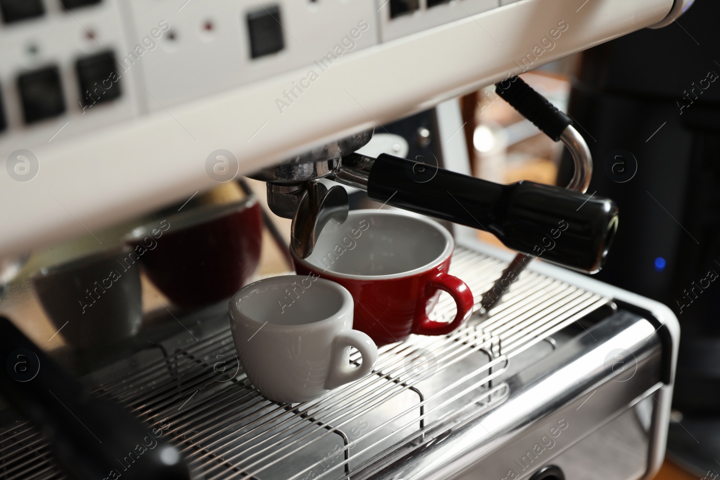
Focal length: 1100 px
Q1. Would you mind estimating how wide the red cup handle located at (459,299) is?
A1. Around 27 millimeters across.

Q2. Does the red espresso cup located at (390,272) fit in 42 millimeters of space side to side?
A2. nope

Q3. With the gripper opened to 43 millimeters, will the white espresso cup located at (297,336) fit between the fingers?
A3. nope

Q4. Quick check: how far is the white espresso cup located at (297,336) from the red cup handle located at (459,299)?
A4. Around 105 millimeters.

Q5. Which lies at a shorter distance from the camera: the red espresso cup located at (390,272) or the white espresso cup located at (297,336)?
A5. The white espresso cup sits closer.

